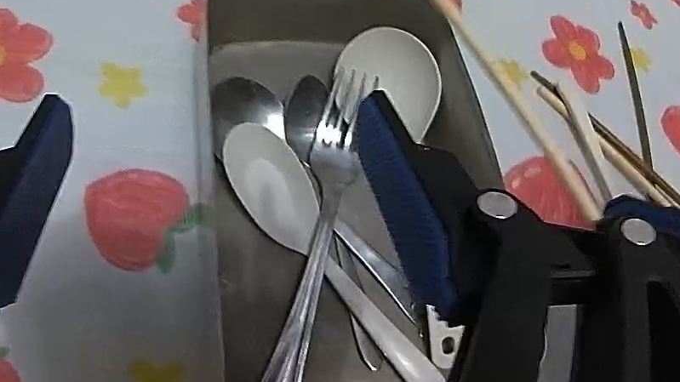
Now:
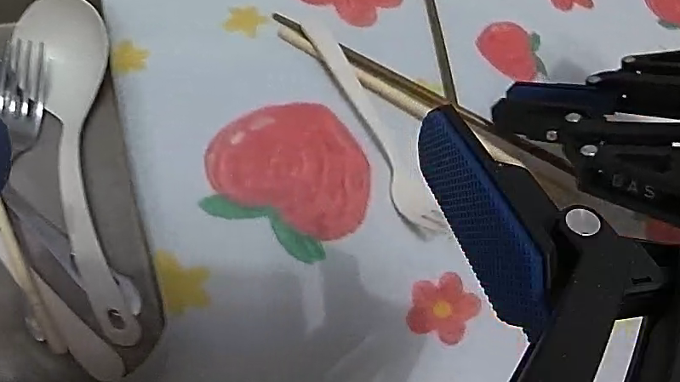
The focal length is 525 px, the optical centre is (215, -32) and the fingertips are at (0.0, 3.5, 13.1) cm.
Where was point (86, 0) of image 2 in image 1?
[420, 40]
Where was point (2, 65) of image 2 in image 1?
[328, 94]
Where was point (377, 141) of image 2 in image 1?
[607, 197]
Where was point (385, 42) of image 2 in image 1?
[606, 111]
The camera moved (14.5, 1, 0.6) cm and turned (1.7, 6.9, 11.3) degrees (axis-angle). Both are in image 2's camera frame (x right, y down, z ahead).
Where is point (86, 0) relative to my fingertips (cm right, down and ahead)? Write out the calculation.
Same point in image 1: (420, 40)
Lens distortion: small
Without the rotation = (420, 40) rotated by (-1.7, -6.9, -11.3) degrees = (362, 19)
Shift in x = 362 - 86 = 276 px
Pixels from centre = 362 - 215 = 147 px
Depth = (focal length * move right - pixels from centre * move ahead) / shift = (525 * 14.5 - 147 * 0.6) / 276 = (7612.5 - 88.2) / 276 = 7524.3 / 276 = 27.3 cm
Right of the camera ~ -6.9 cm
Down from the camera ~ 1.7 cm
From the fingertips = (right, down, depth) - fingertips = (-6.9, 1.7, 27.3) - (0.0, 3.5, 13.1) = (-6.9, -1.8, 14.2) cm
If I closed now, would that point be between the fingertips? no
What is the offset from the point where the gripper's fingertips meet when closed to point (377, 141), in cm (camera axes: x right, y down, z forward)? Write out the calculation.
Same point in image 1: (607, 197)
Lens distortion: too large to triangulate
Depth by eye ~ 24.4 cm
Right of the camera ~ 8.1 cm
Down from the camera ~ 8.7 cm
From the fingertips = (right, down, depth) - fingertips = (8.1, 8.7, 24.4) - (0.0, 3.5, 13.1) = (8.1, 5.2, 11.3) cm
If I closed now, would that point be between the fingertips? no
